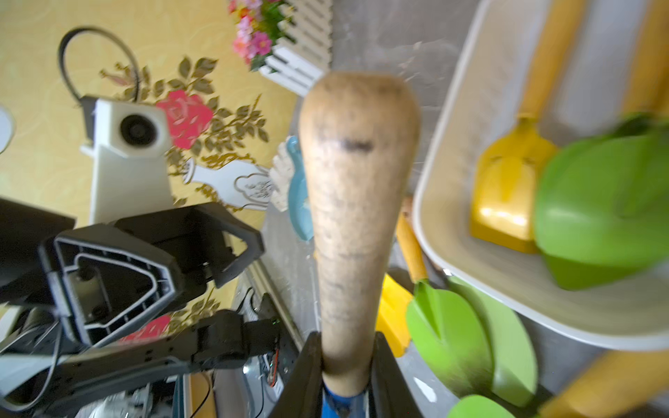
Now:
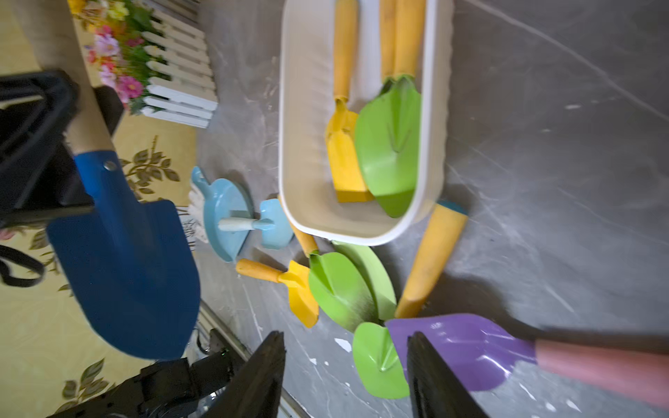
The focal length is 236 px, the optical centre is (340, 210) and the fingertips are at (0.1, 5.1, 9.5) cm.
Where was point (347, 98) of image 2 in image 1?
[539, 119]
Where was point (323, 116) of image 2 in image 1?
[483, 130]
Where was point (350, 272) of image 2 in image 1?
[470, 324]
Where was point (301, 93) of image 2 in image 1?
[472, 98]
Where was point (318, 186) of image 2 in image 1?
[450, 209]
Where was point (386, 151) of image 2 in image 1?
[602, 210]
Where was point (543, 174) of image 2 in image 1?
out of view
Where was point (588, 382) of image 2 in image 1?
out of view
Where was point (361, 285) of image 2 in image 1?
[481, 345]
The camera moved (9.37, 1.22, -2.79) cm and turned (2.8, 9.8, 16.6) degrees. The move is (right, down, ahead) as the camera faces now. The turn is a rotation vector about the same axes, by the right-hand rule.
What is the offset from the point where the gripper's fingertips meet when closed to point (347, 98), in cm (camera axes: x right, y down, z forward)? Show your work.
Same point in image 1: (539, 119)
Lens distortion: small
Without the rotation = (539, 119) rotated by (-2.8, -9.8, -16.6) degrees = (448, 100)
Shift in x = 448 - 347 = 101 px
Pixels from centre = 448 - 340 = 108 px
Depth = (focal length * move right - pixels from centre * move ahead) / shift = (236 * 9.37 - 108 * (-2.79)) / 101 = (2211.32 - (-301.32)) / 101 = 2512.64 / 101 = 24.9 cm
Right of the camera: about 0.7 cm
Down from the camera: about -11.0 cm
From the fingertips = (right, down, depth) - fingertips = (0.7, -11.0, 24.9) - (0.1, 5.1, 9.5) = (0.6, -16.1, 15.4) cm
Would closing now pinch that exact spot? no
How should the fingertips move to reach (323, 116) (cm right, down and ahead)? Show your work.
Same point in image 1: (483, 130)
Lens distortion: small
Without the rotation = (483, 130) rotated by (-2.8, -9.8, -16.6) degrees = (407, 119)
Shift in x = 407 - 323 = 84 px
Pixels from centre = 407 - 340 = 67 px
Depth = (focal length * move right - pixels from centre * move ahead) / shift = (236 * 9.37 - 67 * (-2.79)) / 84 = (2211.32 - (-186.93)) / 84 = 2398.25 / 84 = 28.6 cm
Right of the camera: about -2.1 cm
Down from the camera: about -10.6 cm
From the fingertips = (right, down, depth) - fingertips = (-2.1, -10.6, 28.6) - (0.1, 5.1, 9.5) = (-2.2, -15.7, 19.1) cm
Would closing now pinch that exact spot? no
